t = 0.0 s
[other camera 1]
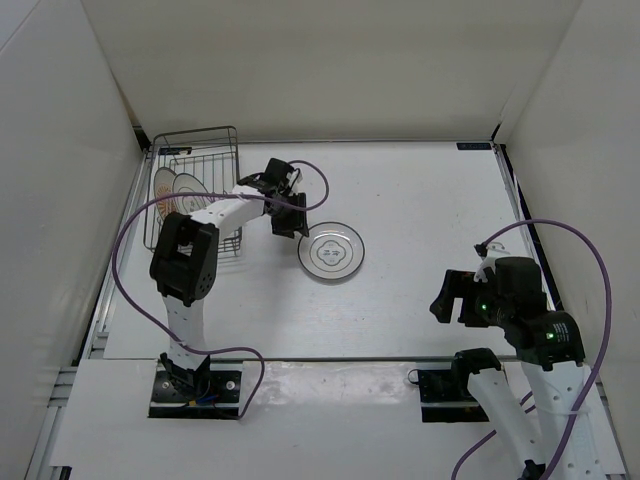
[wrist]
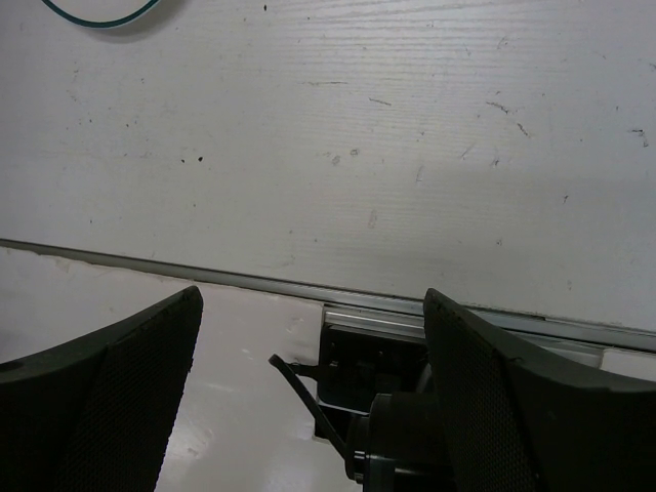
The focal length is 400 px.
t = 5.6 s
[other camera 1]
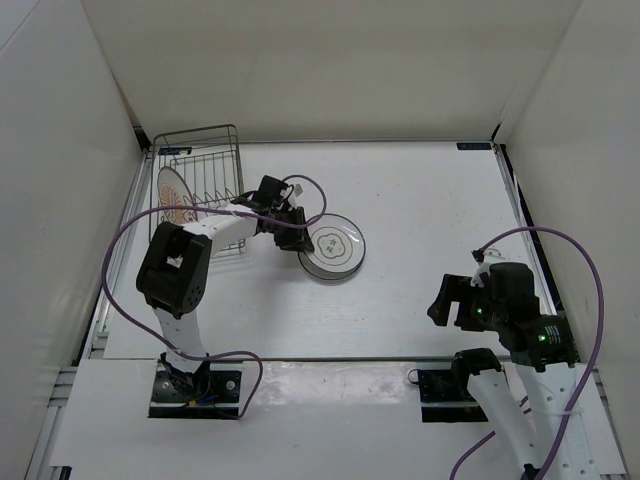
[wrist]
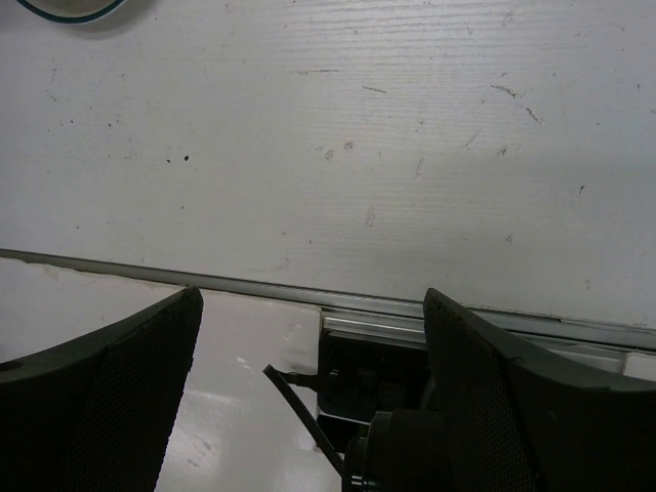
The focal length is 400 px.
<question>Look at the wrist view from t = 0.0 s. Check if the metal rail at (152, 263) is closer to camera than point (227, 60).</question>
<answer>no</answer>
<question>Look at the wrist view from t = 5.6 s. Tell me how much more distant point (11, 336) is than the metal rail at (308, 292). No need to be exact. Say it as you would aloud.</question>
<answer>eleven centimetres</answer>
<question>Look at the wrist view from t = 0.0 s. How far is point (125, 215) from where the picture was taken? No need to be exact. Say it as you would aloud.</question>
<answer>thirty-seven centimetres</answer>
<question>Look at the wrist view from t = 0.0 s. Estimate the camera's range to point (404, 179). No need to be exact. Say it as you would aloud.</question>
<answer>twenty-nine centimetres</answer>
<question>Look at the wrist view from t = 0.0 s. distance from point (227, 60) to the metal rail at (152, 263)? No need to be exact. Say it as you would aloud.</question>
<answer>nineteen centimetres</answer>
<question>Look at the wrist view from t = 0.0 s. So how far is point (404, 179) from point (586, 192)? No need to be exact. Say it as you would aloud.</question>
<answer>twelve centimetres</answer>
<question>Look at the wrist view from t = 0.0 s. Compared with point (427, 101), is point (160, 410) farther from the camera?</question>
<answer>no</answer>
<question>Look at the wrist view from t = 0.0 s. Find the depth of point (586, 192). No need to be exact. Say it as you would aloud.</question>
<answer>twenty-six centimetres</answer>
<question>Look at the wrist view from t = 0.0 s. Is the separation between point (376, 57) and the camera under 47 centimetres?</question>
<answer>yes</answer>
